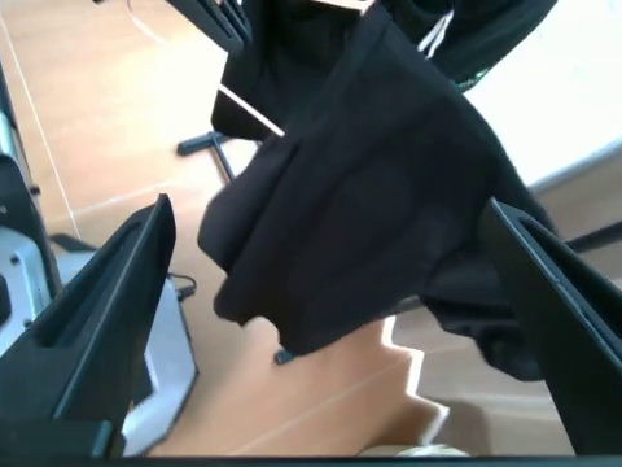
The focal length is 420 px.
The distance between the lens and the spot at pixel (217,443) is 3.8 ft.
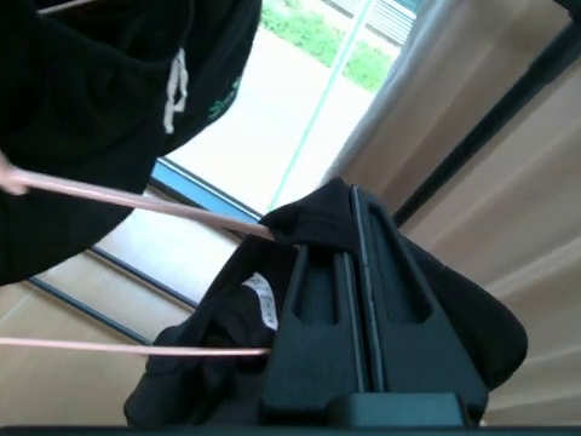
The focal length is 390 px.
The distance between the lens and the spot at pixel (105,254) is 4.1 ft.
